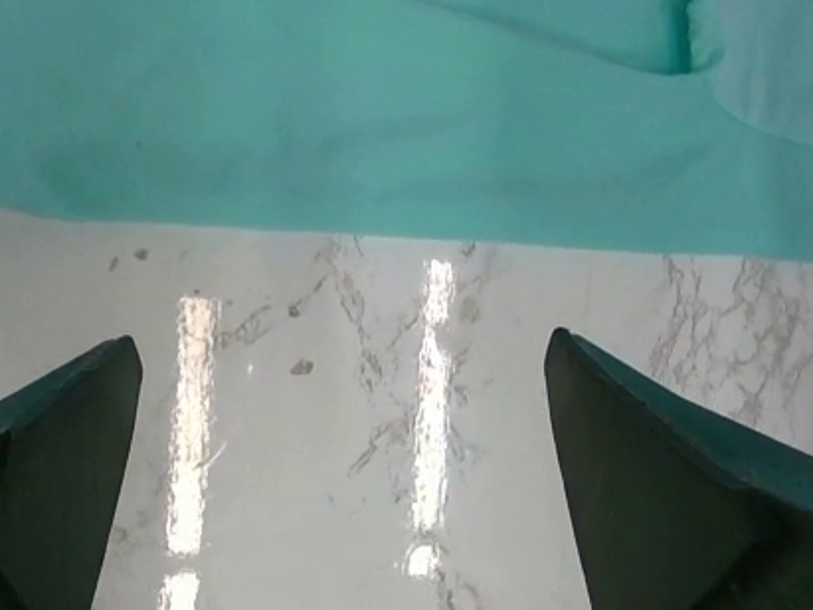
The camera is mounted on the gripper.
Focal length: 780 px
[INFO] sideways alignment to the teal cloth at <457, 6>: right 56 millimeters
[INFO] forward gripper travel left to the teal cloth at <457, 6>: 252 millimeters
